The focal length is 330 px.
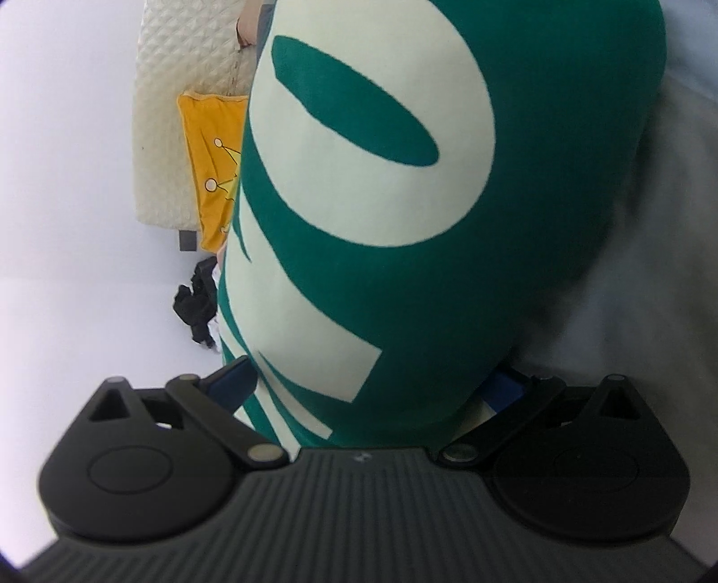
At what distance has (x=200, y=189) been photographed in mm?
1041

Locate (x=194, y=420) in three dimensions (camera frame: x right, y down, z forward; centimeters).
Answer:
(-4.0, 3.4, 6.6)

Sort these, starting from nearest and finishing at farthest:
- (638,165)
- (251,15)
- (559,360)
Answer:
(638,165), (559,360), (251,15)

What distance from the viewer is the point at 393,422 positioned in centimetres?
10.8

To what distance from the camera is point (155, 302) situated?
146.9 centimetres

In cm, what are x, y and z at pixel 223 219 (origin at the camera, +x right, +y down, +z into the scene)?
(-50.0, -20.6, 108.8)

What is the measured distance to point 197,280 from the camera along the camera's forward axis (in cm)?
151.3

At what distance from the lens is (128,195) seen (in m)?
1.119

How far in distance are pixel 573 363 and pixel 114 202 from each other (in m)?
1.583

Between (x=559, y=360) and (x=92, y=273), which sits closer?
(x=559, y=360)

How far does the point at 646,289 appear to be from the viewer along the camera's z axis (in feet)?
0.248

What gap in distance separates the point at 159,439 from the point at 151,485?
1.4 cm

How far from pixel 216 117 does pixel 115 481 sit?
1.053 m

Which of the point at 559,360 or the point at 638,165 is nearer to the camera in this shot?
the point at 638,165

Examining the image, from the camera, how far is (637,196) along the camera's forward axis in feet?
0.253

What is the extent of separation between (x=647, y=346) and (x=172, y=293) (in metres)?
1.839

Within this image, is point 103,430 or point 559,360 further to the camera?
point 559,360

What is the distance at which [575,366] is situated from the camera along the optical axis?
0.323 feet

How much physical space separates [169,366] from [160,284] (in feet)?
1.592

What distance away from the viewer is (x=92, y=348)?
114.7cm

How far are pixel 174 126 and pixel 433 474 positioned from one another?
1.244m

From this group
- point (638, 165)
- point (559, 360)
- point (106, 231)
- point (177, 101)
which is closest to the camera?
point (638, 165)

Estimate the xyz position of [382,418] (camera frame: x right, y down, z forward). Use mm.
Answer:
(6, 49, 108)
